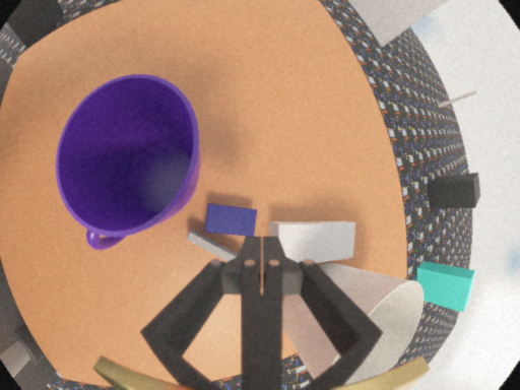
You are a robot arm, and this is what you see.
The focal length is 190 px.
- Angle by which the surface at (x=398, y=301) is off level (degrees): 86
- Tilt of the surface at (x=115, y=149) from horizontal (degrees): 87
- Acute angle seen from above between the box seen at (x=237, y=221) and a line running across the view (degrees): 7
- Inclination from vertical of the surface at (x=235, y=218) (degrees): 90
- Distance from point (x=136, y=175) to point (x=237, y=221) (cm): 12.7
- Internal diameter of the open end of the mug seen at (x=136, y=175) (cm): 8.9
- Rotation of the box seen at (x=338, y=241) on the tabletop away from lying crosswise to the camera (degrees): 2
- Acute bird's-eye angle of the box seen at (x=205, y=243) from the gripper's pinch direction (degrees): 30
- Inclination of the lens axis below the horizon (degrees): 73
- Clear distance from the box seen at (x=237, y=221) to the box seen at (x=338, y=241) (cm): 2.2
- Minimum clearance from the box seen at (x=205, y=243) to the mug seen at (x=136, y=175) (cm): 2.3
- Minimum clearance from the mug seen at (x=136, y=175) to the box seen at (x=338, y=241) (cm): 9.1
